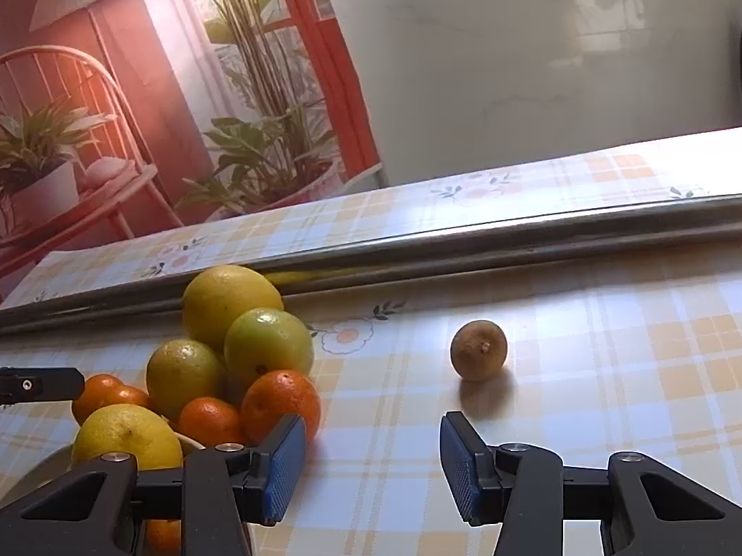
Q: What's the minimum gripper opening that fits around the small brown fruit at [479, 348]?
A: 1.0 in.
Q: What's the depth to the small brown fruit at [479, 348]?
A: 9.1 in.
